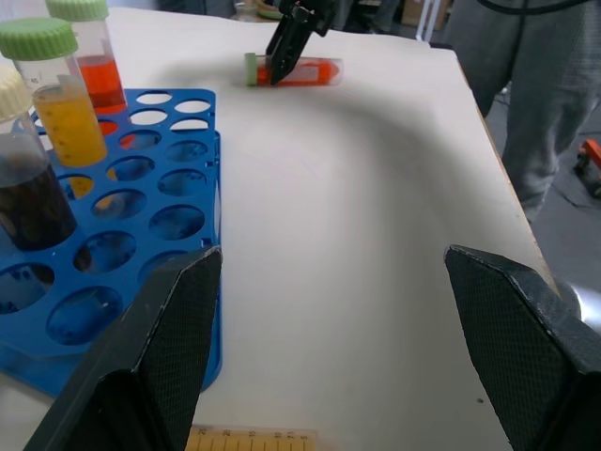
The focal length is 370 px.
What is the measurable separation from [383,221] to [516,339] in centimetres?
20.0

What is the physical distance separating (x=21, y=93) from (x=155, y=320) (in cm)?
12.8

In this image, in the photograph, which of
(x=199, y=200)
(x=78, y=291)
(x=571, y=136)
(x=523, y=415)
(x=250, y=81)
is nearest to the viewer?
(x=523, y=415)

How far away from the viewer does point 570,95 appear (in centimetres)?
76.5

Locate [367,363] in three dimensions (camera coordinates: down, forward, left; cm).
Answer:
(6.8, 18.5, -3.4)

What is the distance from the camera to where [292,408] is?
0.167 meters

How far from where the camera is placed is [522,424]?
6.7cm

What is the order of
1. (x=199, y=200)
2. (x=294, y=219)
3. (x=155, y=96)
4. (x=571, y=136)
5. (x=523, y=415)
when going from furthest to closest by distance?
(x=571, y=136), (x=155, y=96), (x=294, y=219), (x=199, y=200), (x=523, y=415)

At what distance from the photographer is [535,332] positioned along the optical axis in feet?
0.210

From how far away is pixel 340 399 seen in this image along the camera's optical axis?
0.171 metres

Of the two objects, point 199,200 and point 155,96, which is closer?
point 199,200

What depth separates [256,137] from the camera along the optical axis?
1.126ft

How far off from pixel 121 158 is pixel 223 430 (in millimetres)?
173

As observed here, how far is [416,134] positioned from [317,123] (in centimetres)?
9.9

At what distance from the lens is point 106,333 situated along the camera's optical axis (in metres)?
0.063

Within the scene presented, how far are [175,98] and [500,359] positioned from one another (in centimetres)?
29.7

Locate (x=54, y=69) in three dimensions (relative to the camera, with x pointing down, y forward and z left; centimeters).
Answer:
(-8.1, 18.9, 12.6)

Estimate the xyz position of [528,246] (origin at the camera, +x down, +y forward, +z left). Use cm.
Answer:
(1.3, 25.8, -16.0)

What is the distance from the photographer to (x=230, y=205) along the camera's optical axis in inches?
10.64

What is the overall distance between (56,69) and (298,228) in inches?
6.41

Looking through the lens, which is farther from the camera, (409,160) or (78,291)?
(409,160)

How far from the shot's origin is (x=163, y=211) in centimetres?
20.1

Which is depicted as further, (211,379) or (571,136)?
(571,136)
